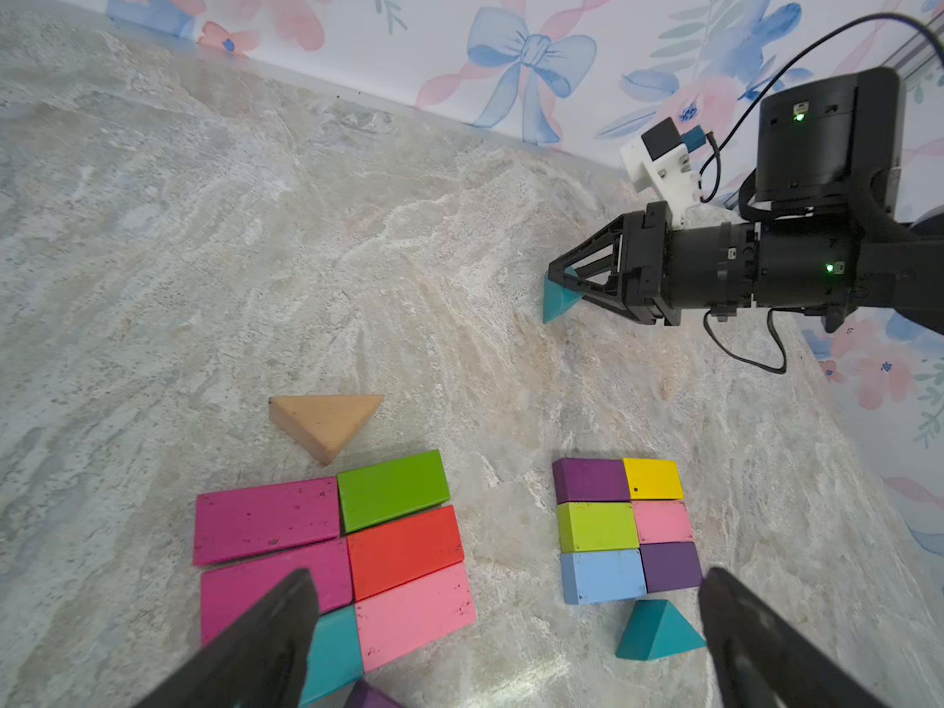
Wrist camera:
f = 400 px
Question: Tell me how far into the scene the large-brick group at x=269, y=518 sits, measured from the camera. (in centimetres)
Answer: It's roughly 19 cm from the lens.

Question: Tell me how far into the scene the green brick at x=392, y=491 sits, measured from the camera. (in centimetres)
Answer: The green brick at x=392, y=491 sits about 23 cm away.

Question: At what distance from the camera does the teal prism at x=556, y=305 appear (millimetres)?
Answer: Close to 358 mm.

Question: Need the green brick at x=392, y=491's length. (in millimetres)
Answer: around 59 mm

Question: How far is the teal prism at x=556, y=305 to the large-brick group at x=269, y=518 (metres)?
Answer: Straight line: 0.25 m.

